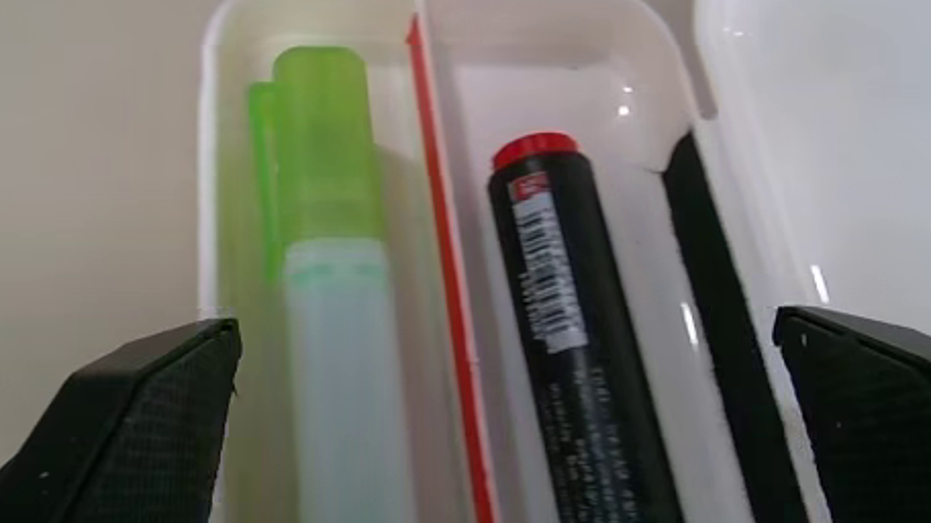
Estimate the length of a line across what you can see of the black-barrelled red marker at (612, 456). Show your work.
Actual size ≈ 1.7 cm
Opposite edges: (550, 473), (663, 443)
Apparent size = √((663 - 550)² + (473 - 443)²) = 117 px
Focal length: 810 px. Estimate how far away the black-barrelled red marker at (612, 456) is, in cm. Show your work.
Depth = focal length × actual size / apparent size = 810 × 1.7 / 117 = 11.8 cm
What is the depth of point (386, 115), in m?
0.154
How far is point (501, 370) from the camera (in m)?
0.137
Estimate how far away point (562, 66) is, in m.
0.158
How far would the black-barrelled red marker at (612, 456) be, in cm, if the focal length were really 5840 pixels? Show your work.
Depth = focal length × actual size / apparent size = 5840 × 1.7 / 117 = 84.9 cm
